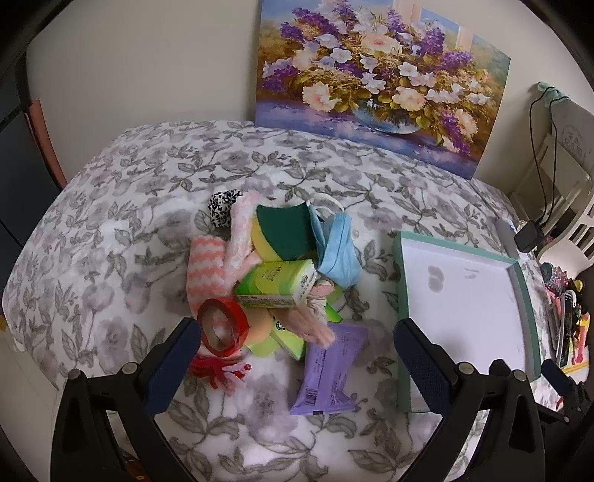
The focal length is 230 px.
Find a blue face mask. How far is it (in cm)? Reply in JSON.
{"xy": [339, 265], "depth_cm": 22.2}
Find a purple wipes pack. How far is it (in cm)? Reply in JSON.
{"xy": [326, 367], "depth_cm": 18.7}
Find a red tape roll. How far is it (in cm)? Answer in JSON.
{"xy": [225, 305], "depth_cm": 19.2}
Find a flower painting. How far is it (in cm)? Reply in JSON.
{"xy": [392, 76], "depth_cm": 34.8}
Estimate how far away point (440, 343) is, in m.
0.23
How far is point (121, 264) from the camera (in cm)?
26.3
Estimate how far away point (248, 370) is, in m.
0.21
